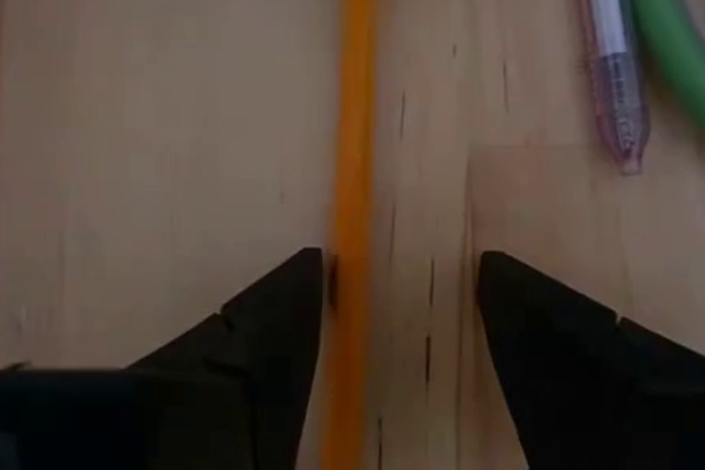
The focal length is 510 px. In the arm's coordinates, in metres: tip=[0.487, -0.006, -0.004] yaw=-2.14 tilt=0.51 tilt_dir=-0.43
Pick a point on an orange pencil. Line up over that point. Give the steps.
Orange pencil: at (351, 225)
Spot straight below the gripper: (410, 279)
Gap right in the image ~ -0.013 m
Gap up in the image ~ 0.012 m
Image right, in the arm's axes = (cos(yaw), sin(yaw)) = (cos(-2.14), sin(-2.14)) = (-0.539, -0.842)
Image up, in the arm's axes = (-sin(yaw), cos(yaw)) = (0.842, -0.539)
Move = gap right * image right + gap up * image up = -0.013 * (-0.539, -0.842) + 0.012 * (0.842, -0.539) = (0.017, 0.004) m
Target = tip + move = (0.487, -0.006) + (0.017, 0.004) = (0.504, -0.002) m
Distance to move = sqrt(0.017**2 + 0.004**2) = 0.017 m
Lined up before the move (within 0.02 m)? 0.017 < 0.02, so yes
